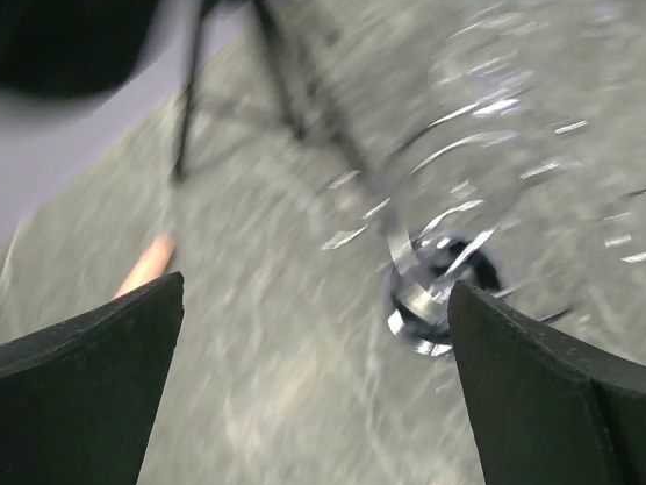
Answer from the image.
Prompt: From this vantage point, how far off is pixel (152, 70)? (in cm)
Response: 58.4 cm.

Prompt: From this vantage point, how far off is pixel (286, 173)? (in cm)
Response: 57.0 cm.

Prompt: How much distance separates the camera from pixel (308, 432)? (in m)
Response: 0.492 m.

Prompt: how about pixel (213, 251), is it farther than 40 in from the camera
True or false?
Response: False.

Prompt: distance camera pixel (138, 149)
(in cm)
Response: 60.5 cm.

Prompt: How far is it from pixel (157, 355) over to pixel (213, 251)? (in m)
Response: 0.436 m.

